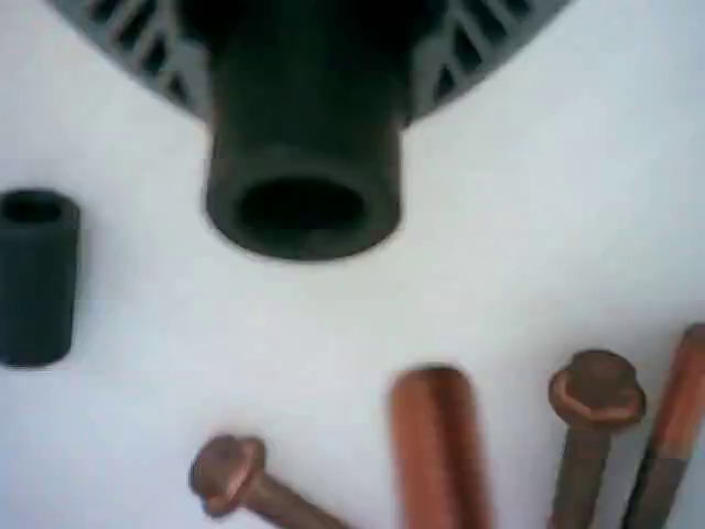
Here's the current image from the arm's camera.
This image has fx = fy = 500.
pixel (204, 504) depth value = 7 inches.
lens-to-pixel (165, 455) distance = 7 inches.
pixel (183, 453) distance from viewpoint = 7 inches.
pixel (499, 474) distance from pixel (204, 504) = 4 inches.
